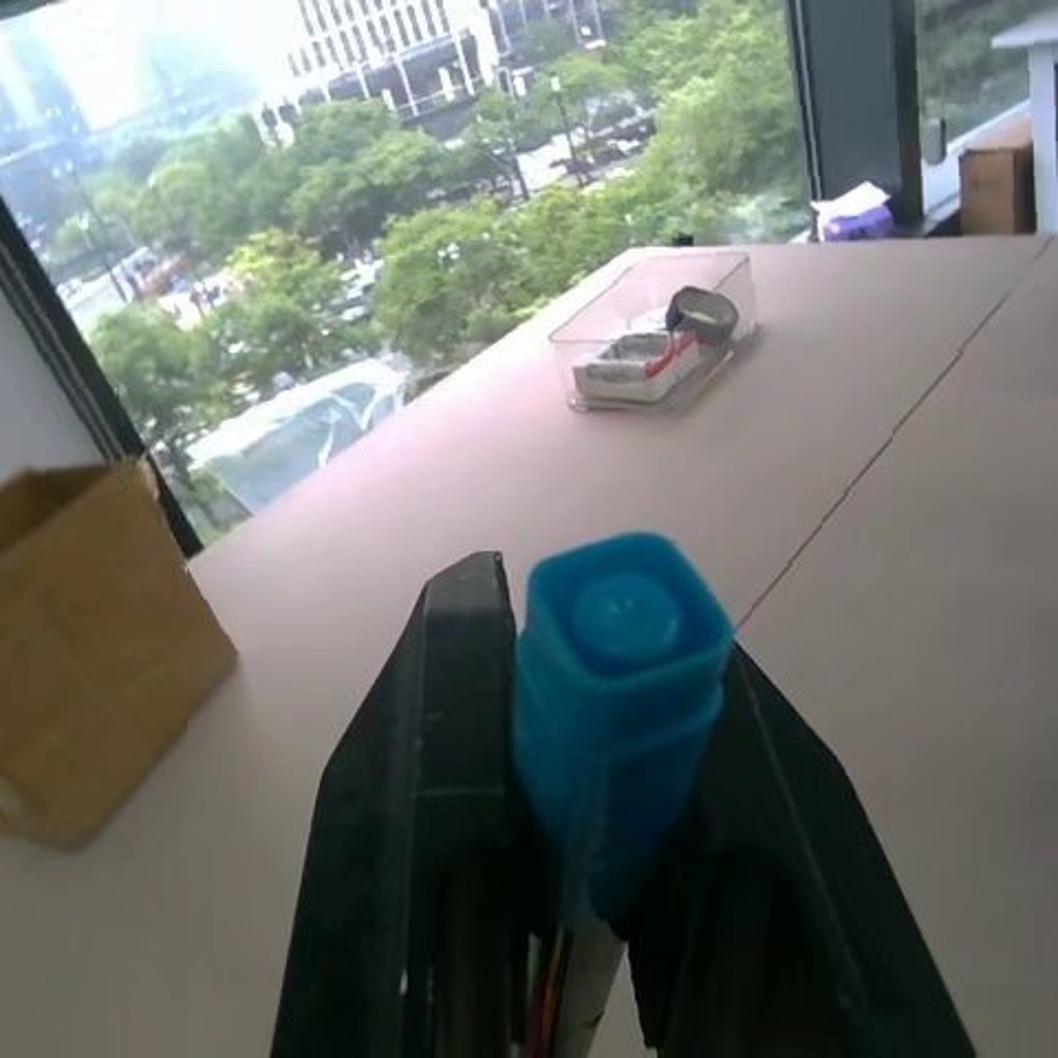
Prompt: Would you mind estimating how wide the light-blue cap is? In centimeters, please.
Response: 1.3

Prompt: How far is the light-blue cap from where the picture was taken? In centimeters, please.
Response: 5.7

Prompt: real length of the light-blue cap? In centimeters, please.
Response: 2.7

